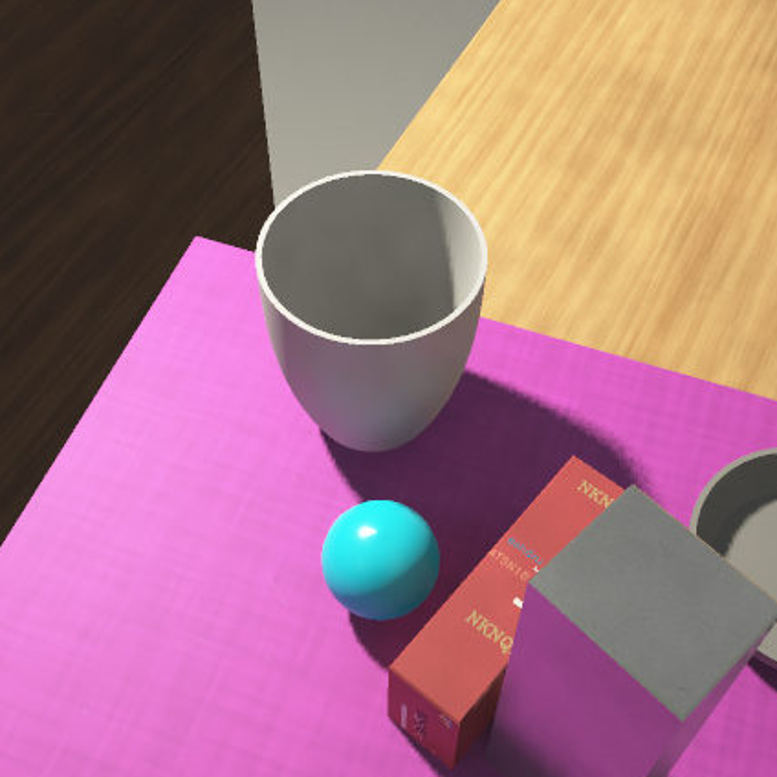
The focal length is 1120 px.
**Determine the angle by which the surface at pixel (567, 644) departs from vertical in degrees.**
0

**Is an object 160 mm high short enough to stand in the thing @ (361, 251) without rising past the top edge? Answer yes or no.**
no

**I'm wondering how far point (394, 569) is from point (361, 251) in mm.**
134

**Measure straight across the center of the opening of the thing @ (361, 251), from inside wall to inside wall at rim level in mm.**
78

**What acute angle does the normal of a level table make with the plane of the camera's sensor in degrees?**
55

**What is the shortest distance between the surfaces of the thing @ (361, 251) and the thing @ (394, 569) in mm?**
28

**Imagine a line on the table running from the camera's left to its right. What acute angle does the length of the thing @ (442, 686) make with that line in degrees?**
50

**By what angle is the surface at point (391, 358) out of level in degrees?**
90

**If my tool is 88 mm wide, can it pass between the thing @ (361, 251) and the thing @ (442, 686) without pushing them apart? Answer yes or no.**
no

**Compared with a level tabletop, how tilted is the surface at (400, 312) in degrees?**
75

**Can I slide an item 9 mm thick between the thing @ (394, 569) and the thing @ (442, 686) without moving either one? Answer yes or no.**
yes

